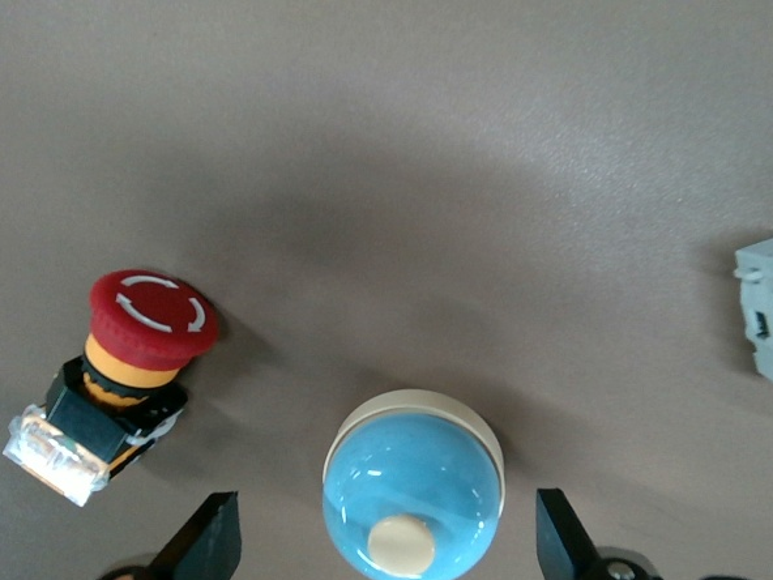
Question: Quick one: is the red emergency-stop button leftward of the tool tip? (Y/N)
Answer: Y

